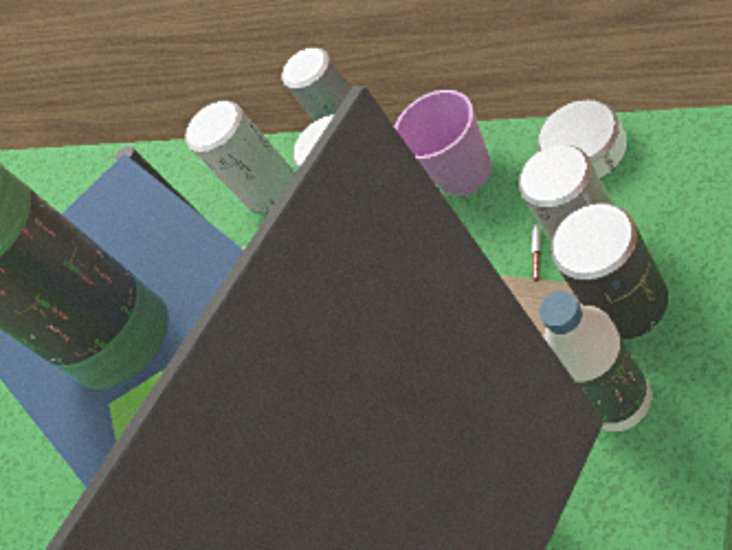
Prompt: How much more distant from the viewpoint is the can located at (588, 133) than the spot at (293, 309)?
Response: roughly 0.538 metres

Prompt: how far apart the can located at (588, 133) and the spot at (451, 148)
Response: roughly 0.133 metres

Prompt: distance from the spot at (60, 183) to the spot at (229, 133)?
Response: roughly 0.386 metres

